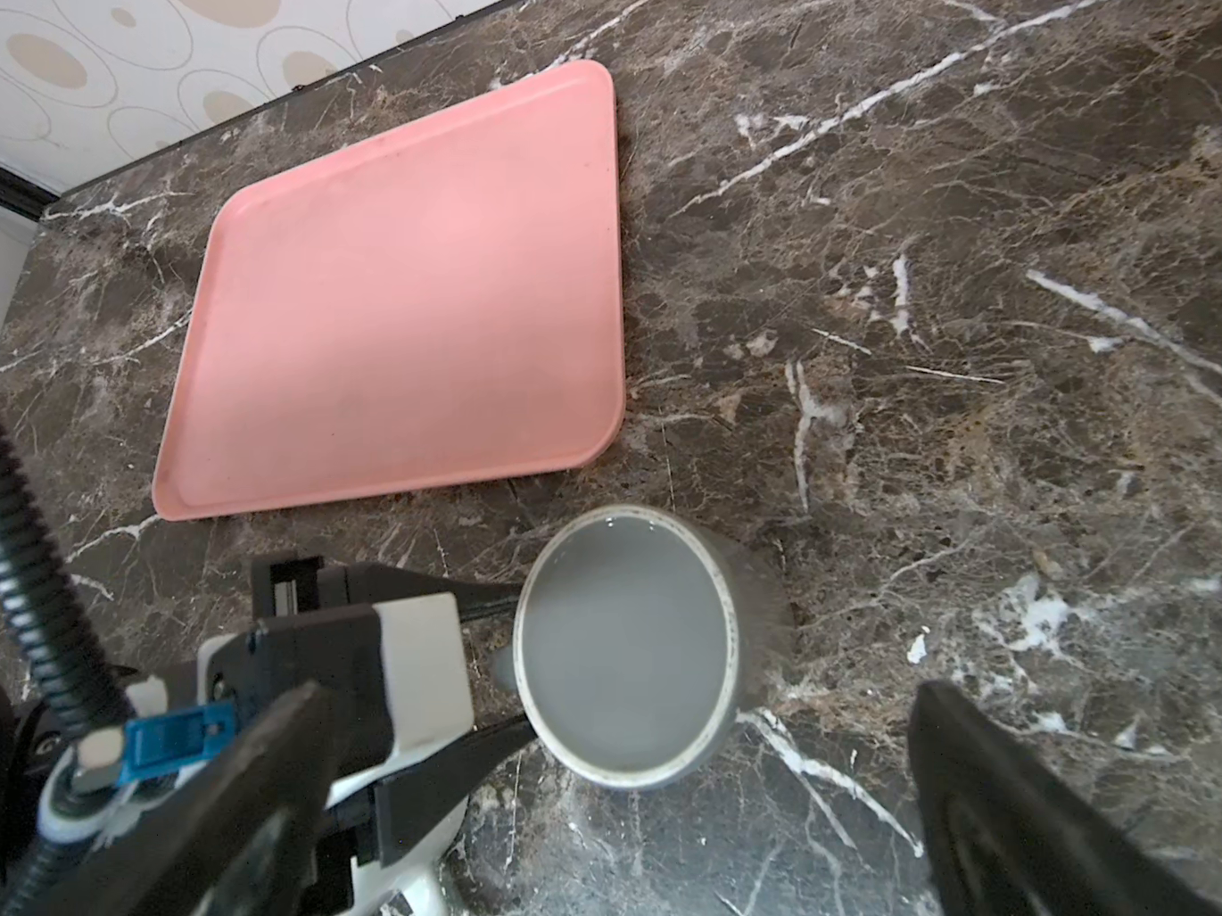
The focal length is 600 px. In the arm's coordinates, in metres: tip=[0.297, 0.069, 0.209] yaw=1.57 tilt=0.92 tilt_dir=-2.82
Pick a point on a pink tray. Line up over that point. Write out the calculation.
Pink tray: at (402, 353)
Going straight down, the gripper lands at: (738, 679)
Gap right in the picture ≈ -0.234 m
Gap up in the picture ≈ 0.178 m
Picture right, in the arm's axes = (cos(yaw), sin(yaw)) = (cos(1.57), sin(1.57)) = (0.001, 1.000)
Picture up, in the arm's axes = (-sin(yaw), cos(yaw)) = (-1.000, 0.001)
Move = gap right · picture right + gap up · picture up = -0.234 · (0.001, 1.000) + 0.178 · (-1.000, 0.001) = (-0.178, -0.234) m
Target = tip + move = (0.297, 0.069) + (-0.178, -0.234) = (0.119, -0.165) m
Distance to move = √((-0.178)² + (-0.234)²) = 0.294 m
Already lined up (within 0.02 m)? 0.294 ≥ 0.02, so no
